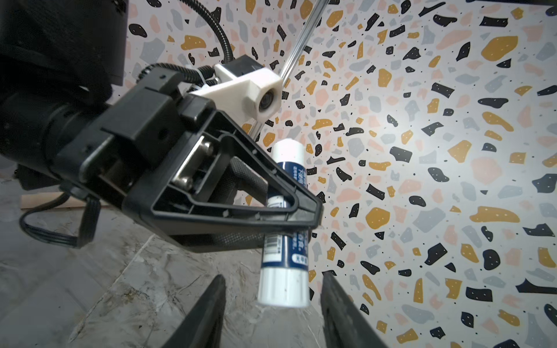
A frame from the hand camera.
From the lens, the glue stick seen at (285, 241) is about 10 cm away.
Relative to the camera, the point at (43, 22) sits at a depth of 10 cm.
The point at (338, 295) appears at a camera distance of 8 cm.
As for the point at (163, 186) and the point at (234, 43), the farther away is the point at (234, 43).
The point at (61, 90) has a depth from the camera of 13 cm.
